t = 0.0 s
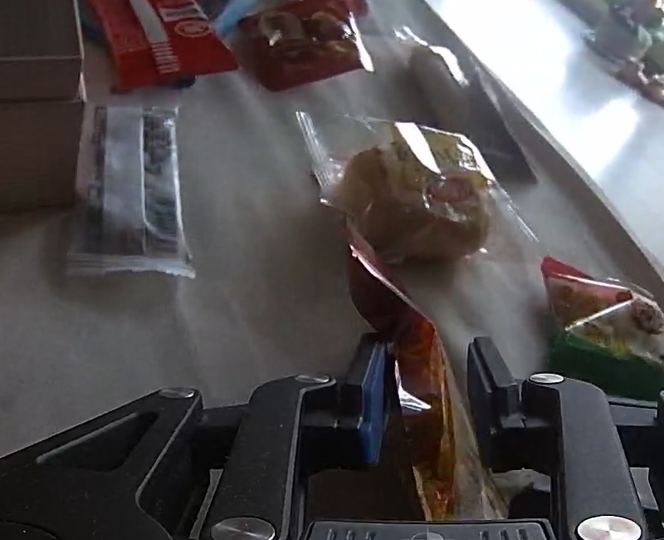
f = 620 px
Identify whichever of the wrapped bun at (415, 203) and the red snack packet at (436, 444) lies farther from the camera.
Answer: The wrapped bun
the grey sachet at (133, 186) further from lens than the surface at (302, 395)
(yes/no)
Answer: Yes
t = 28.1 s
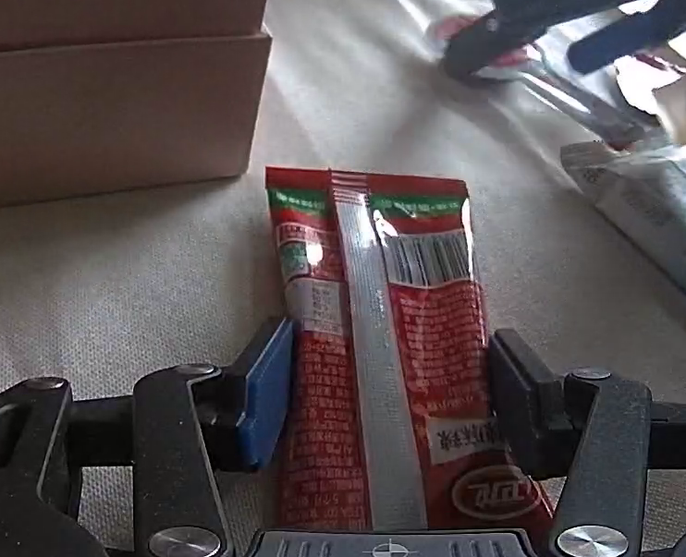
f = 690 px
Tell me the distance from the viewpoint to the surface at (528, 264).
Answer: 21.4 centimeters
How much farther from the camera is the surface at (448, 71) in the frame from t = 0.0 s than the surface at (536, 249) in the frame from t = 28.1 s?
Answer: 15.5 centimeters
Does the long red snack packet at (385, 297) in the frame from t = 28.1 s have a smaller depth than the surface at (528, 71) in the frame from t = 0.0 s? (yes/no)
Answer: Yes
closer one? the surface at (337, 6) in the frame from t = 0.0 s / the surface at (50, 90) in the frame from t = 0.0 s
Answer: The surface at (50, 90) in the frame from t = 0.0 s
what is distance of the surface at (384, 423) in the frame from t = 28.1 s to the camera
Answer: 13.1 centimeters
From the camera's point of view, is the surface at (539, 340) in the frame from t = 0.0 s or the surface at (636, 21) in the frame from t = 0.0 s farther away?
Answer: The surface at (636, 21) in the frame from t = 0.0 s
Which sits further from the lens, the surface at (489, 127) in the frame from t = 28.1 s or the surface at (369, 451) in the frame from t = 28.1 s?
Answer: The surface at (489, 127) in the frame from t = 28.1 s
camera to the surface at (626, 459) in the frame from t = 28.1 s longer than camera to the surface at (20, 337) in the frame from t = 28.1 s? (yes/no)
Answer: No
